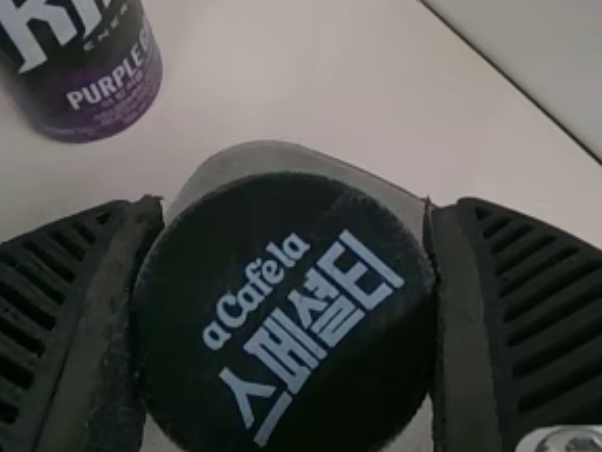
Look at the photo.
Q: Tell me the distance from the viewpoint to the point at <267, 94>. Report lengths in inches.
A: 12.2 inches.
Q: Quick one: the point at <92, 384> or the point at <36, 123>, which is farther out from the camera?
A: The point at <36, 123>.
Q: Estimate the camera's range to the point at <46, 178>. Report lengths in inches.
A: 11.9 inches.
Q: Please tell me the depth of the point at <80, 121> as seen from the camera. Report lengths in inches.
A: 11.3 inches.
